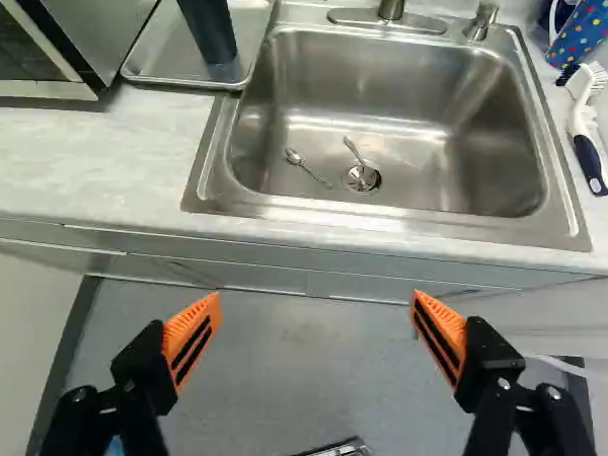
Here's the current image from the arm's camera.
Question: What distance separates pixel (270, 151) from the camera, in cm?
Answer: around 62.2 cm

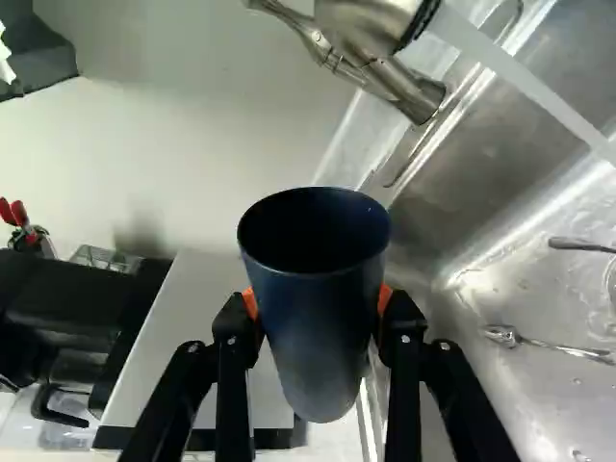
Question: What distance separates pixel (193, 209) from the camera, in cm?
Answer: around 56.1 cm

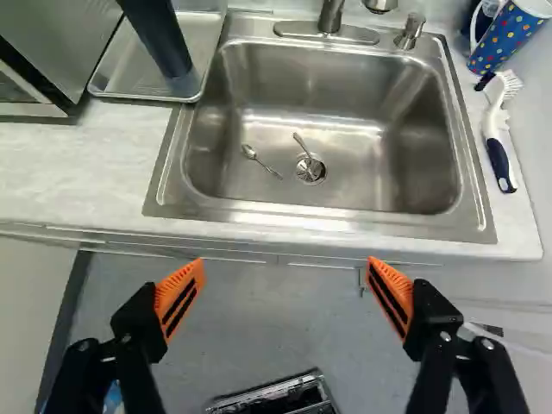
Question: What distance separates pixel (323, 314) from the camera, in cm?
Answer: around 107.7 cm

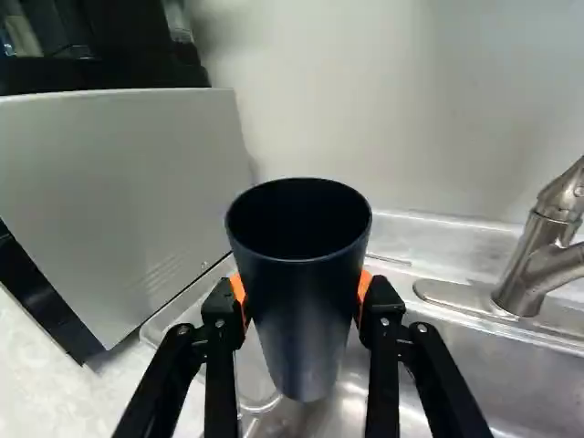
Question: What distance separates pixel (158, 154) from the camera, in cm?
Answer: around 29.7 cm

